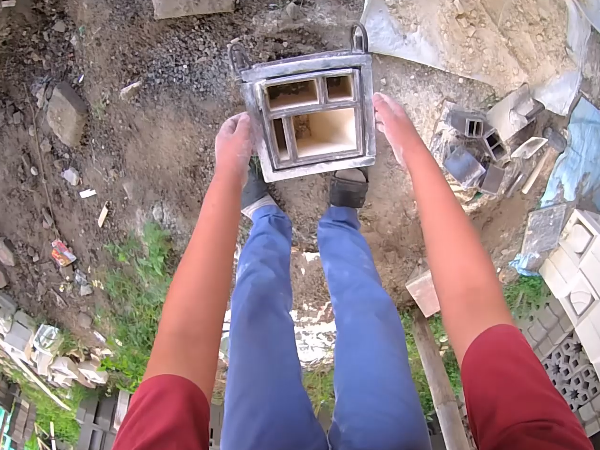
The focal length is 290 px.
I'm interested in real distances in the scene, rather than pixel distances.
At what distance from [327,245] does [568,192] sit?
43.47 inches

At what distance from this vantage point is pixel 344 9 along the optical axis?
567 mm

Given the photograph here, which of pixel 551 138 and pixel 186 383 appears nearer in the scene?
pixel 186 383

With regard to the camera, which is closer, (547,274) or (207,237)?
(207,237)

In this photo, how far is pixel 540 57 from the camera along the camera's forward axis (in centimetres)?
56.0

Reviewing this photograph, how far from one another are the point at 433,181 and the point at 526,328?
4.985 feet

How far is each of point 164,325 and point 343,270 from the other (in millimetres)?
473

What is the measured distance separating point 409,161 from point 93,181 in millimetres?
1171

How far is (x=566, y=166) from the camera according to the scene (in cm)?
81.4

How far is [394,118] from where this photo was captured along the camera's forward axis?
45.4cm

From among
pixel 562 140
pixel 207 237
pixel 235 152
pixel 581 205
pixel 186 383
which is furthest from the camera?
pixel 581 205

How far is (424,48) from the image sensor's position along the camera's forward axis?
0.62 metres

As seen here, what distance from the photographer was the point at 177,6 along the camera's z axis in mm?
495

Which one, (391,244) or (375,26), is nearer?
(375,26)

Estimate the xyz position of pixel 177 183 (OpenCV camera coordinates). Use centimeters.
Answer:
(-37.0, -13.1, 82.5)

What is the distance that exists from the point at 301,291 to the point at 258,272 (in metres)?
0.55

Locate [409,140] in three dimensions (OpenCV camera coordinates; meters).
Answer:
(0.177, -0.141, 0.442)

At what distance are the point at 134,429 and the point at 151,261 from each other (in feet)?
2.51

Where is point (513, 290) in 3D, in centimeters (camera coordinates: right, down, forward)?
(116.6, 33.4, 125.4)

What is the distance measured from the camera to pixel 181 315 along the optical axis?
0.982 ft

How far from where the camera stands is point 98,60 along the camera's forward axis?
62.4 cm

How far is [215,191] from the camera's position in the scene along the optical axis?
1.358ft

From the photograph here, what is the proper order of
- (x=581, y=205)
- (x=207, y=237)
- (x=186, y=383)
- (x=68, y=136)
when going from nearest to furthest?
(x=186, y=383) < (x=207, y=237) < (x=68, y=136) < (x=581, y=205)
